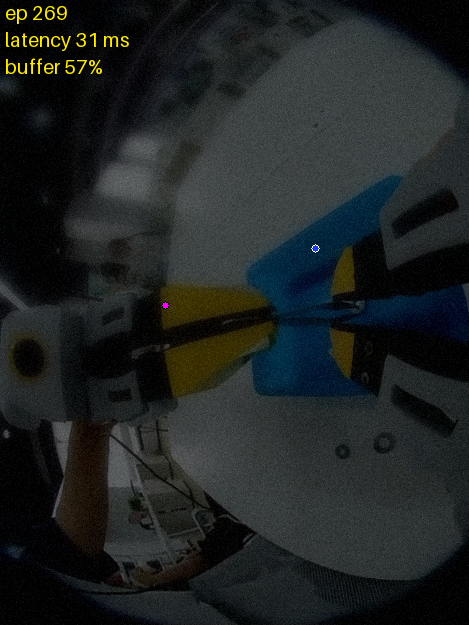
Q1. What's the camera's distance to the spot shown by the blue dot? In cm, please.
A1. 16.0

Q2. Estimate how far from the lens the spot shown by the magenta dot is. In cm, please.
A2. 9.0

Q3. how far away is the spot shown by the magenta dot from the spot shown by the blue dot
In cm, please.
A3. 13.0

